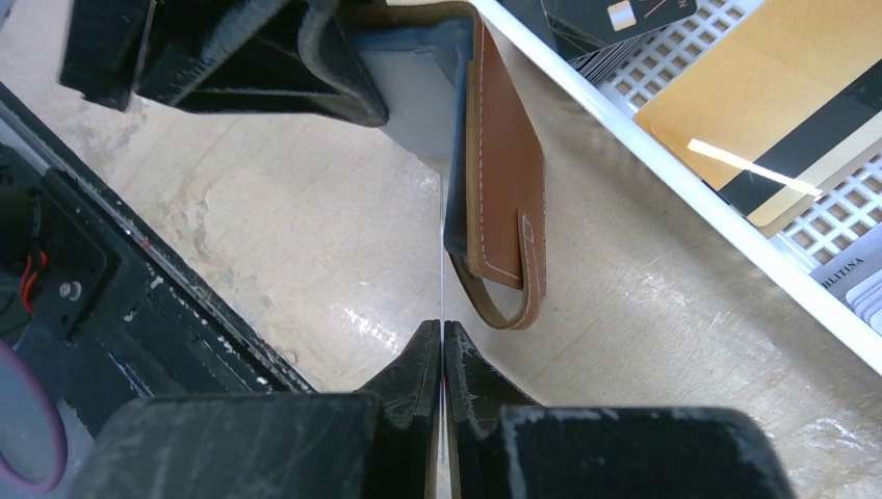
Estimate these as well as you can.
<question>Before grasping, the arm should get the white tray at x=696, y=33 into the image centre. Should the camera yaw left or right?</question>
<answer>right</answer>
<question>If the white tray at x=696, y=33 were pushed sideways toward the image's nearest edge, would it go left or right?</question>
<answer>right</answer>
